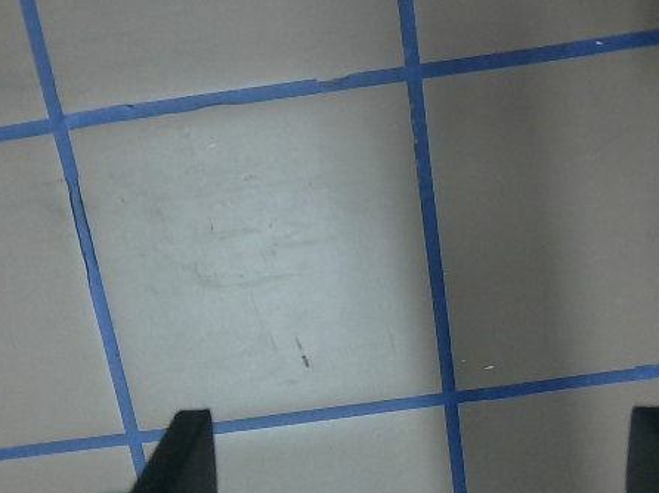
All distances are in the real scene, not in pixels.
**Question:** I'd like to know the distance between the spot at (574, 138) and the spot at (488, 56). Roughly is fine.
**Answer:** About 8 centimetres.

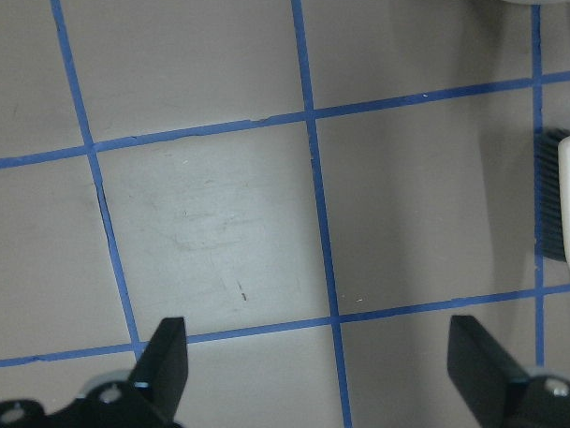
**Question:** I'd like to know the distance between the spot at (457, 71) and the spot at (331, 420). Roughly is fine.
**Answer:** About 43 centimetres.

